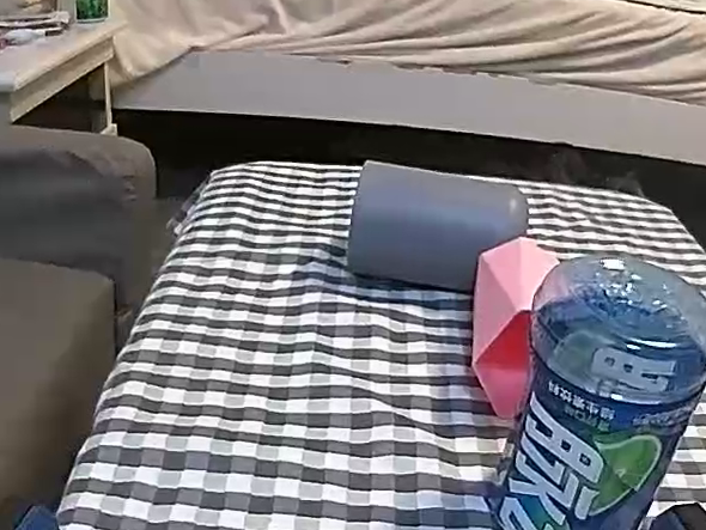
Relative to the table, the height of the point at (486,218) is 0.054 metres.
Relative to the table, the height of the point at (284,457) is 0.000 metres.
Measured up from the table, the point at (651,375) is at 0.094 metres.
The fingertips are 0.132 metres off the table.
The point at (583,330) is 0.103 metres above the table.
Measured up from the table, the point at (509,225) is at 0.052 metres.
